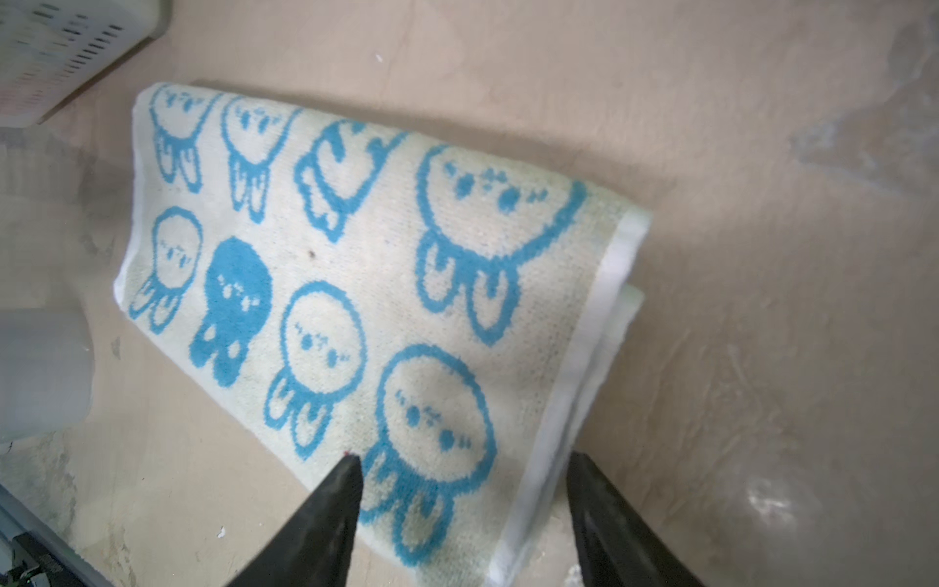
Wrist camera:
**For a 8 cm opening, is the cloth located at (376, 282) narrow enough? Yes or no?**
no

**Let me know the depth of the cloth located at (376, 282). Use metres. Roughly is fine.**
about 0.12 m

